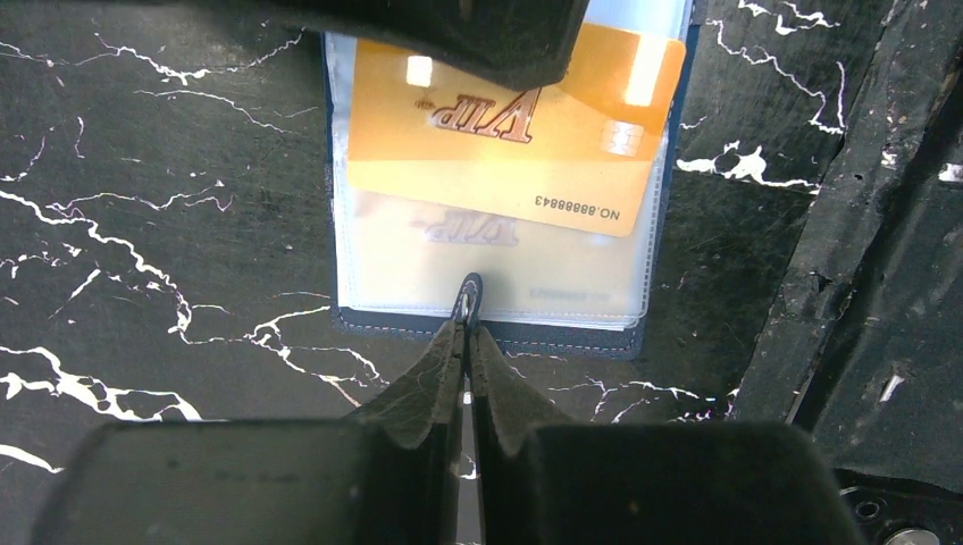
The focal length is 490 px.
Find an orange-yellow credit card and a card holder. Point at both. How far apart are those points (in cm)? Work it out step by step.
Orange-yellow credit card: pixel (539, 153), depth ≈ 13.8 cm
Card holder: pixel (567, 290), depth ≈ 15.7 cm
Gap across the image ≈ 4.0 cm
Depth gap = 15.7 - 13.8 = 1.9 cm
Total distance = sqrt(gap across the image^2 + depth gap^2) = sqrt(4.0^2 + 1.9^2) = 4.4 cm
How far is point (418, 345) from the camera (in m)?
0.176
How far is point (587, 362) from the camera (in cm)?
17.5
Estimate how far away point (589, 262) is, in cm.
15.2
